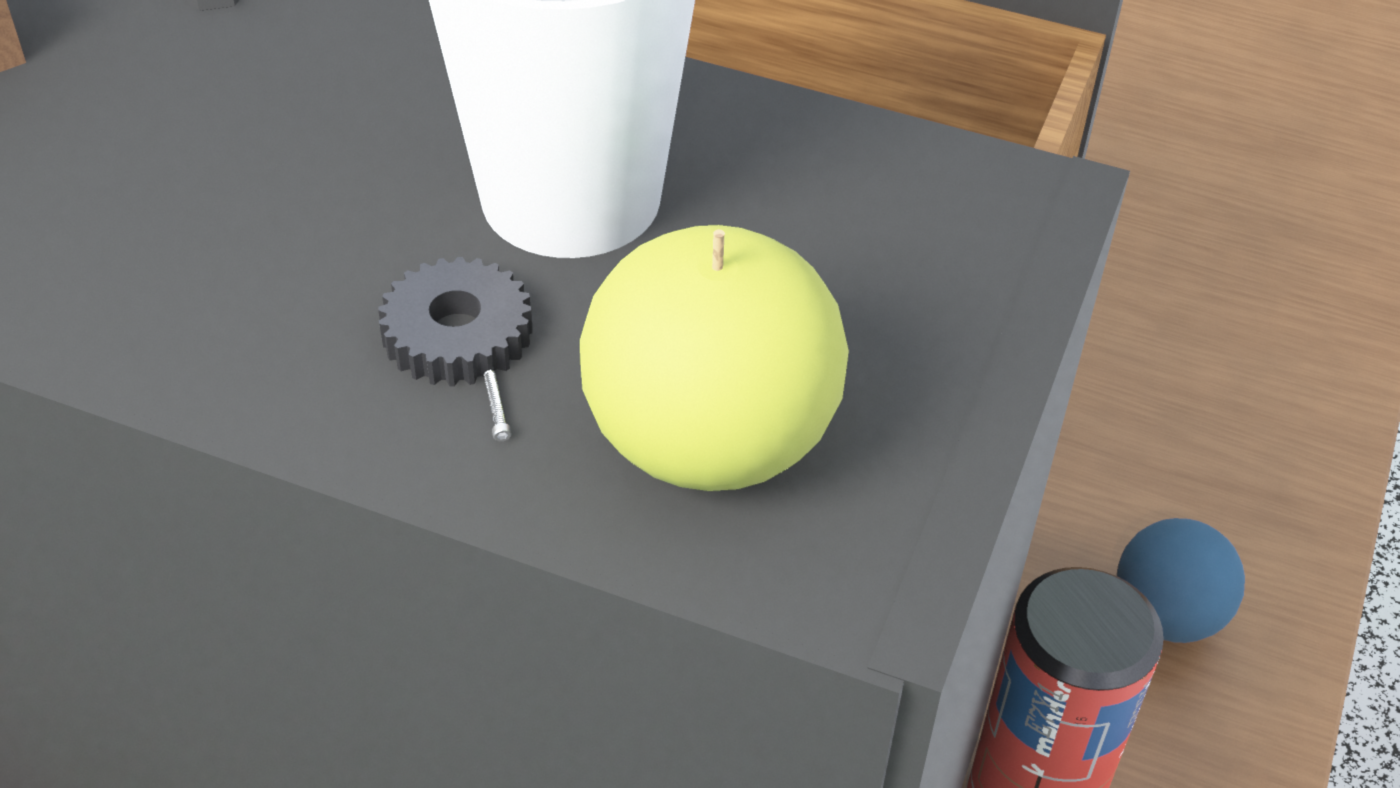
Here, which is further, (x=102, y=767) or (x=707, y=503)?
(x=102, y=767)

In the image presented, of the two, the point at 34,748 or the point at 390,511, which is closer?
the point at 390,511

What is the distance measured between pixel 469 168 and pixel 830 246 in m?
0.108

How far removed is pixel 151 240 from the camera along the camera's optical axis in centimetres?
47.4

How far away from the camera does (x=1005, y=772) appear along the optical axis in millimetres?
657

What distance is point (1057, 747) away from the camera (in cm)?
62.7

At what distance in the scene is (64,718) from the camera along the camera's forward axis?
0.575m

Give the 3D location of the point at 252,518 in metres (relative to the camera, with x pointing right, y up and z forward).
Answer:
(-0.113, -0.032, 0.436)

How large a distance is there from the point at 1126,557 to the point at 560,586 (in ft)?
1.361

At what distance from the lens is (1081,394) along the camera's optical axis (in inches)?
34.31

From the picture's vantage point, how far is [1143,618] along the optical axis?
613 mm

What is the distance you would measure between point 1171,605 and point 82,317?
47.3 centimetres

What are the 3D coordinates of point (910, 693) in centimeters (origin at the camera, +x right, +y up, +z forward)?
(4.7, -6.7, 38.5)

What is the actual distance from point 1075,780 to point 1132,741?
10.2 centimetres

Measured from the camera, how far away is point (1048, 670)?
60.1 centimetres

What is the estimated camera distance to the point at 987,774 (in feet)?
2.202

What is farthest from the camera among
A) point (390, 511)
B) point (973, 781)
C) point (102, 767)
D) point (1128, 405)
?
point (1128, 405)
